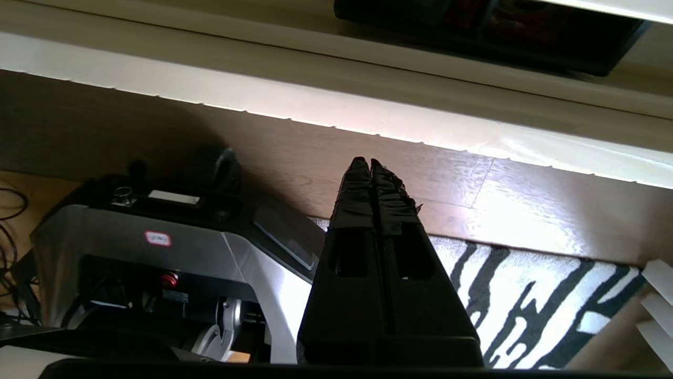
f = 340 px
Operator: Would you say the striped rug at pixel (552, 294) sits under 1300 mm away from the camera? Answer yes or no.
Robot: Yes.
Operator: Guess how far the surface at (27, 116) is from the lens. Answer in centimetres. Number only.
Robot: 61.4
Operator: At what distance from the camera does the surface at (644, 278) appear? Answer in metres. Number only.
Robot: 0.726
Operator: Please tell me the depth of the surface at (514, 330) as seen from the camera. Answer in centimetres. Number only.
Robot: 83.8
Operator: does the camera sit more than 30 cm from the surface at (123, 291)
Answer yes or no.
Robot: Yes.
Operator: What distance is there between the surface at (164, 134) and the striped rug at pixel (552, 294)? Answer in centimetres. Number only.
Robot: 89.1
